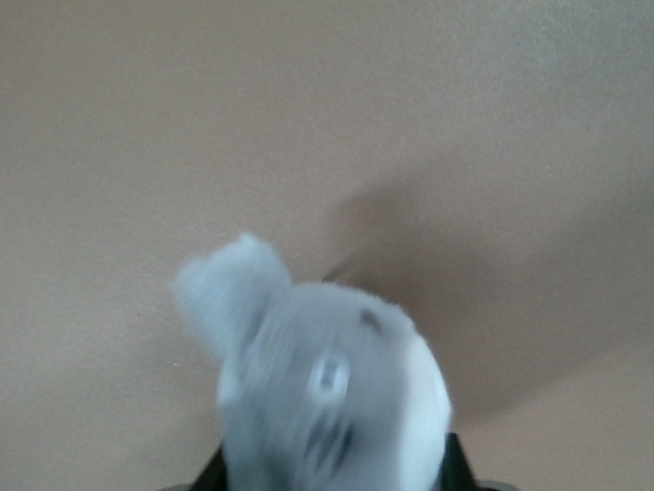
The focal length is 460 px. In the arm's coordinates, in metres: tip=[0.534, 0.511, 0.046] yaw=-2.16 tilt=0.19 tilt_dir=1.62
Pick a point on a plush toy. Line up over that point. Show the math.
Plush toy: at (334, 395)
Where the gripper would land: (341, 452)
Error right in the image: about 0.006 m
Error up in the image: about 0.040 m
Image right, in the arm's axes = (cos(yaw), sin(yaw)) = (cos(-2.16), sin(-2.16)) = (-0.556, -0.831)
Image up, in the arm's axes = (-sin(yaw), cos(yaw)) = (0.831, -0.556)
Move = error right * image right + error up * image up = 0.006 * (-0.556, -0.831) + 0.040 * (0.831, -0.556) = (0.030, -0.027) m
Goal = tip + move = (0.534, 0.511) + (0.030, -0.027) = (0.564, 0.484) m
Distance to move = sqrt(0.030^2 + (-0.027)^2) = 0.040 m
Lined up already (within 0.02 m)? 0.040 >= 0.02, so no
